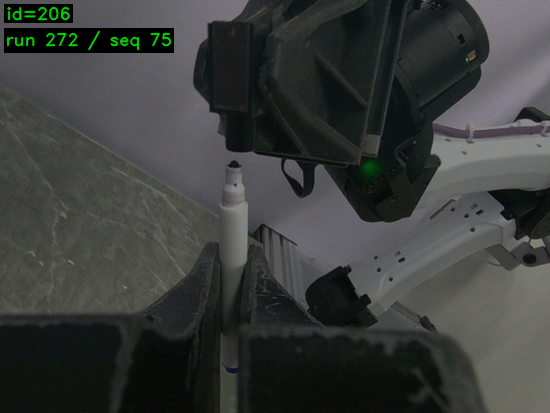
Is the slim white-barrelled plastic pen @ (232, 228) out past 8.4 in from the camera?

No

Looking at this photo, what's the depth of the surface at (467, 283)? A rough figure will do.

Roughly 45 in

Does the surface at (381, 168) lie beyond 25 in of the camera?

No

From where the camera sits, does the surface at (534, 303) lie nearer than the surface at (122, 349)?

No

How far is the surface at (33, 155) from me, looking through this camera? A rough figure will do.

Roughly 19 in

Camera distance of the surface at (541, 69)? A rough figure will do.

Roughly 27 in

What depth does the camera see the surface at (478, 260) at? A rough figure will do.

Roughly 43 in

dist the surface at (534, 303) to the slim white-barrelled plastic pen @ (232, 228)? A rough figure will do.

Roughly 56 in

